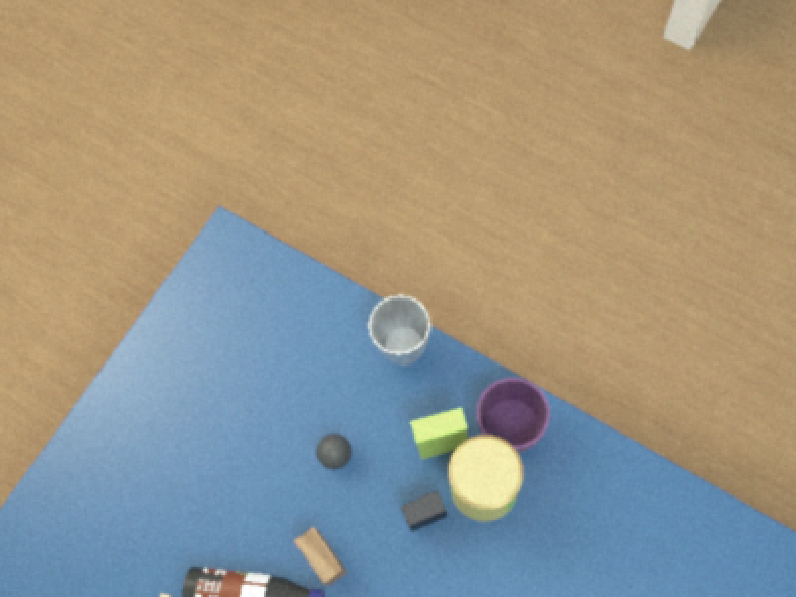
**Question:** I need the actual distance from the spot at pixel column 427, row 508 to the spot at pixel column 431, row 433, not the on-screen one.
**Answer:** About 82 mm.

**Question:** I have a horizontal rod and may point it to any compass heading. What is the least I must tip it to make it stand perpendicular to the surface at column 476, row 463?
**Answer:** About 90°.

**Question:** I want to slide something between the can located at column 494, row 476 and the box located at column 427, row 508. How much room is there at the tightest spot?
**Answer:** About 13 mm.

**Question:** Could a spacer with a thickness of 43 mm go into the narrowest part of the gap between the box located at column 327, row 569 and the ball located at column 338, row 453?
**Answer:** Yes.

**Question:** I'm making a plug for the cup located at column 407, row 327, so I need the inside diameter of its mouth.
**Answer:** About 63 mm.

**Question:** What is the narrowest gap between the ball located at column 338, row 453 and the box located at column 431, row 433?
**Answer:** About 71 mm.

